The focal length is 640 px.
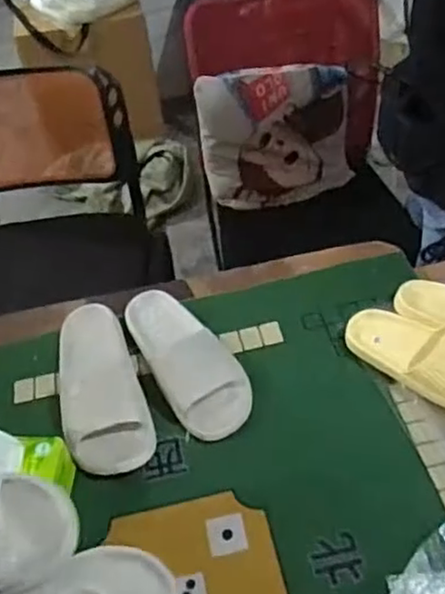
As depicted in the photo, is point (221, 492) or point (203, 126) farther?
point (203, 126)

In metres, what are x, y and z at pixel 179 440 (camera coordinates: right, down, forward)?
(-0.055, 0.182, 0.820)

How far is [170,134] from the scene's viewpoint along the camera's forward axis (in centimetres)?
210.5

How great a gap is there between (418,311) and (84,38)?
4.732 ft

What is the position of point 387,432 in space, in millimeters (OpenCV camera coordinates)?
(201, 166, 794)

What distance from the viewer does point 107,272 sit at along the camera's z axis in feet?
4.300

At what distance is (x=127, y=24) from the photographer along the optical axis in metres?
1.892

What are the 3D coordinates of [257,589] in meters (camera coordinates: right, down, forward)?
(0.037, 0.315, 0.701)

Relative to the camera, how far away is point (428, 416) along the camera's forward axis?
0.796m

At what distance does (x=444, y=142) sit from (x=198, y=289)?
1.400ft

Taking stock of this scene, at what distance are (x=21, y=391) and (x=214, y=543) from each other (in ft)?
1.152

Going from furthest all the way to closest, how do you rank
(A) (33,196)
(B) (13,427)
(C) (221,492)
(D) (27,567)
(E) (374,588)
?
(A) (33,196) > (B) (13,427) > (C) (221,492) > (E) (374,588) > (D) (27,567)

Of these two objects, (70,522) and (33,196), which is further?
(33,196)

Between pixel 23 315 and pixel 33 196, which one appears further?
pixel 33 196

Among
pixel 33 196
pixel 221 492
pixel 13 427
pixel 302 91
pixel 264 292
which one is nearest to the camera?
pixel 221 492

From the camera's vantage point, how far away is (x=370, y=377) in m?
0.848

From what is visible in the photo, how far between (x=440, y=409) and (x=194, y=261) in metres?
1.077

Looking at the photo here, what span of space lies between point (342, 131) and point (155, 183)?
749 millimetres

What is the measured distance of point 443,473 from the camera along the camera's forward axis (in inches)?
29.64

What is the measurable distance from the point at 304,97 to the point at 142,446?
863 millimetres

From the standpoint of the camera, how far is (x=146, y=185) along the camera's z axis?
198.1 cm

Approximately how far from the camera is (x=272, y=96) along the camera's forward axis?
133.6cm

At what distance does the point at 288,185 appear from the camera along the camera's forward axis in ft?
4.628
